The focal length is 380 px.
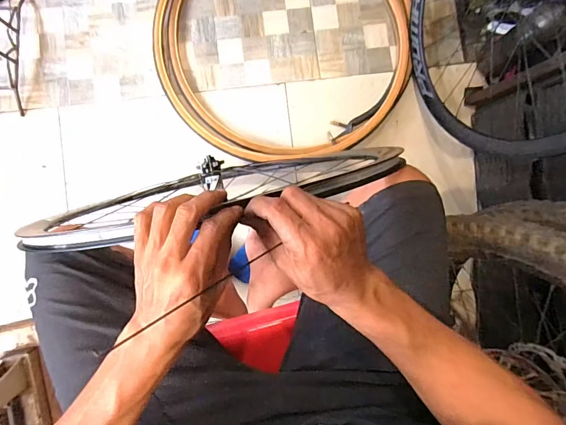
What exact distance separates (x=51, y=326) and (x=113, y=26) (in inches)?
31.36

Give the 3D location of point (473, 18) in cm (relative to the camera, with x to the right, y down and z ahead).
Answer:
(51.4, -52.9, 104.9)

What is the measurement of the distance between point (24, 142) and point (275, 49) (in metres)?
0.697

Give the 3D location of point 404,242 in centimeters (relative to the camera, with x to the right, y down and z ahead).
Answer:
(15.2, 3.7, 50.3)

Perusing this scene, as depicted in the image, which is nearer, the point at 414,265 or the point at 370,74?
the point at 414,265

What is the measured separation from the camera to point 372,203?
0.537 meters

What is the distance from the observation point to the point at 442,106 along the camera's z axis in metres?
0.951

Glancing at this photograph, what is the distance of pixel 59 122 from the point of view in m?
0.901

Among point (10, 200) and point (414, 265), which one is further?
point (10, 200)

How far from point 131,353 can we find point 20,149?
82.2 cm

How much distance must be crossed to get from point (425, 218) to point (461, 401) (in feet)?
0.744

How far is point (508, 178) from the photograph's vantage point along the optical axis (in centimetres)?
93.3

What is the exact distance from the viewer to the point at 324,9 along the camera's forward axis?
3.283 feet

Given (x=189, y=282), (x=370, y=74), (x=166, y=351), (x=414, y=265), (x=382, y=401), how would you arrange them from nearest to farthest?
1. (x=189, y=282)
2. (x=166, y=351)
3. (x=382, y=401)
4. (x=414, y=265)
5. (x=370, y=74)

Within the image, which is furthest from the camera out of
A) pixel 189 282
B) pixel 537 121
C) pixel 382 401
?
pixel 537 121

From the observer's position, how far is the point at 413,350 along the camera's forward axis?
0.368 meters

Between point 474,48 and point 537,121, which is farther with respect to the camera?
point 474,48

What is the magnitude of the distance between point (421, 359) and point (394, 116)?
782 millimetres

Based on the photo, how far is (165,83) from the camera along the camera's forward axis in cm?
93.6

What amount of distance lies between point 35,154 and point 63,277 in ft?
2.009

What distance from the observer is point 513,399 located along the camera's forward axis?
35.7 centimetres

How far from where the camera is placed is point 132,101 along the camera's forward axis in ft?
3.062

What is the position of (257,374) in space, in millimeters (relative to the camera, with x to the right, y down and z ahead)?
(-33, 192, 464)
